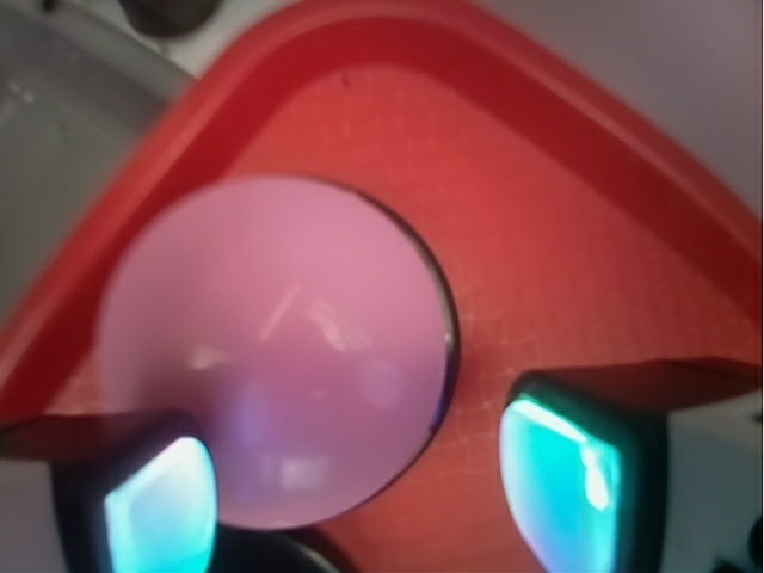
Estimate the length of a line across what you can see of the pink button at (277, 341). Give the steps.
Actual span ~ 7.3 cm
Edges: (150, 222), (408, 464)
Apparent span = sqrt((408 - 150)**2 + (464 - 222)**2) = 354 px
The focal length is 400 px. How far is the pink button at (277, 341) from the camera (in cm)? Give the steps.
Depth = focal length * actual span / apparent span = 400 * 7.3 / 354 = 8.2 cm
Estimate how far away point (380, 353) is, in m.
0.080
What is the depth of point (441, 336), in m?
0.081
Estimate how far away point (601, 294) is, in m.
0.114
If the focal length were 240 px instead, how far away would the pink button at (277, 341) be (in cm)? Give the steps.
Depth = focal length * actual span / apparent span = 240 * 7.3 / 354 = 4.9 cm
